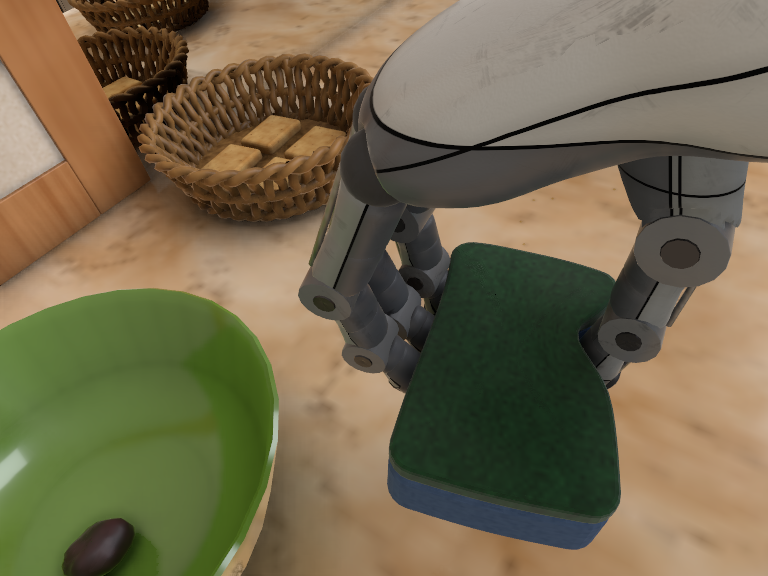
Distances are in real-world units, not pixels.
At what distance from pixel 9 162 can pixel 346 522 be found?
1.291 feet

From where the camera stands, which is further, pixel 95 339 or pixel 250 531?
pixel 95 339

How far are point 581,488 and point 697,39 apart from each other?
0.12 m

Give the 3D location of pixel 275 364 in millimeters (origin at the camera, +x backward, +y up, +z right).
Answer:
(-378, -51, -72)

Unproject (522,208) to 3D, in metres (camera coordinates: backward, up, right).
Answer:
(-0.450, 0.063, 0.110)

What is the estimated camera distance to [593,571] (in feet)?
0.86

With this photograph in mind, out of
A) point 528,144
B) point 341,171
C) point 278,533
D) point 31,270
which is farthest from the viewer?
point 31,270

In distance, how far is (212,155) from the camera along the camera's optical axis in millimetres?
567

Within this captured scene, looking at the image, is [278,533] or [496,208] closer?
[278,533]

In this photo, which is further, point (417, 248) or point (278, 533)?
point (278, 533)

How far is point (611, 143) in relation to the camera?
0.09 meters

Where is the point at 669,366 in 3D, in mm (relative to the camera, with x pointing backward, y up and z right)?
(-332, -46, 167)

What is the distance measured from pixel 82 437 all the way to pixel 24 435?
0.03m

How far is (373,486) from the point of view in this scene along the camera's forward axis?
308mm

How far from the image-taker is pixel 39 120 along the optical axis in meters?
0.47

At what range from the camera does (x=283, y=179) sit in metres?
0.44

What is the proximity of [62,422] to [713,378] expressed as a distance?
0.38 meters

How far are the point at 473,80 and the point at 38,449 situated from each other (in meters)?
0.35

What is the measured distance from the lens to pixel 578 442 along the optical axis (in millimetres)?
164

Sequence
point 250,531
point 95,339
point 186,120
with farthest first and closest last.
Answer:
point 186,120, point 95,339, point 250,531

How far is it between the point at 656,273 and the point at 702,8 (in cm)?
8.8

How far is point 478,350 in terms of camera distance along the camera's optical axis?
7.27 inches

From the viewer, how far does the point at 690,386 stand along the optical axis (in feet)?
1.05
